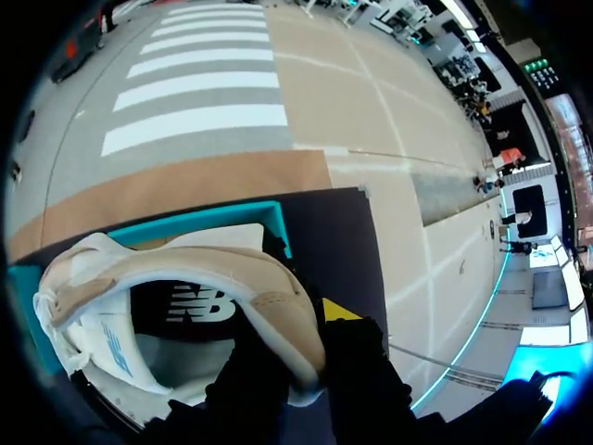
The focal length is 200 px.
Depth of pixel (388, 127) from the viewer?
6.1 ft
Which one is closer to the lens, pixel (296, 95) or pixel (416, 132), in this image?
pixel (296, 95)
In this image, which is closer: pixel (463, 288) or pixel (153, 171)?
pixel (153, 171)
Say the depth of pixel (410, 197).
6.1 ft
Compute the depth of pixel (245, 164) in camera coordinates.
3.6 ft
